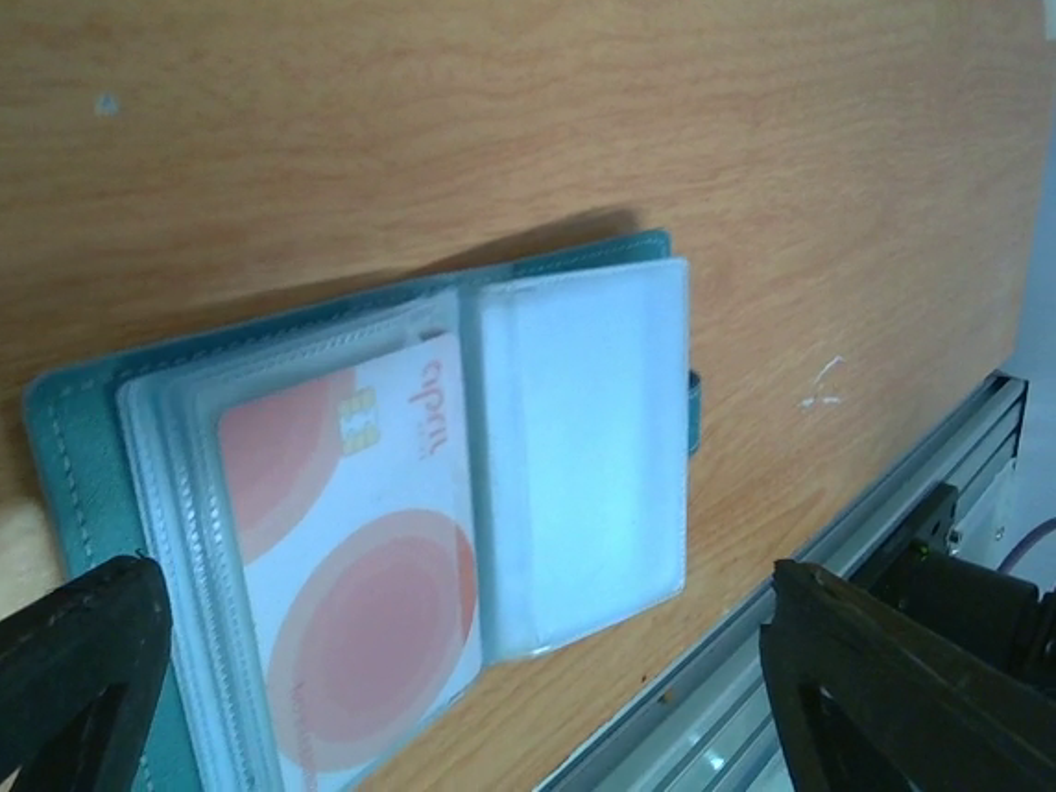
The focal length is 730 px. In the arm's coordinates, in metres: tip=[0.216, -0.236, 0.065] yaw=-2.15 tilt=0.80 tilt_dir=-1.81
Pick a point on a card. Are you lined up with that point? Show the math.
Card: pixel (344, 464)
Spot straight below the gripper: (295, 500)
Error right in the image: about 0.011 m
Error up in the image: about 0.004 m
Image right, in the arm's axes = (cos(yaw), sin(yaw)) = (cos(-2.15), sin(-2.15)) = (-0.547, -0.837)
Image up, in the arm's axes = (-sin(yaw), cos(yaw)) = (0.837, -0.547)
Move = error right * image right + error up * image up = 0.011 * (-0.547, -0.837) + 0.004 * (0.837, -0.547) = (-0.003, -0.011) m
Goal = tip + move = (0.216, -0.236) + (-0.003, -0.011) = (0.213, -0.247) m
Length of the move = sqrt((-0.003)^2 + (-0.011)^2) = 0.011 m
Lined up (within 0.02 m)? 0.011 < 0.02, so yes
